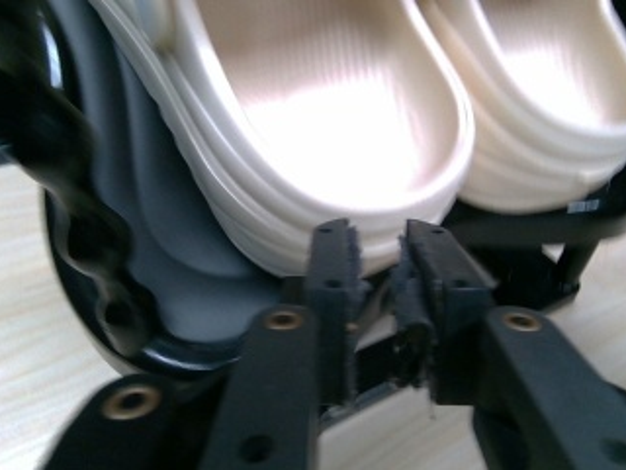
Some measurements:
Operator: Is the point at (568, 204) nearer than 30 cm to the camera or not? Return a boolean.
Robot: true
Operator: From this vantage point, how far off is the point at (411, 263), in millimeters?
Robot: It's roughly 97 mm from the lens.
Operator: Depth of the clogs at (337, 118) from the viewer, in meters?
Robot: It's about 0.150 m away.
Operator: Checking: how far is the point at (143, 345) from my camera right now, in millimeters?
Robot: Roughly 133 mm from the viewpoint.
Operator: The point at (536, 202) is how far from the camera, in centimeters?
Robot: 16.9 cm from the camera.
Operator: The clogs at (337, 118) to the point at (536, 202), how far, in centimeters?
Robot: It comes to 9.0 cm.
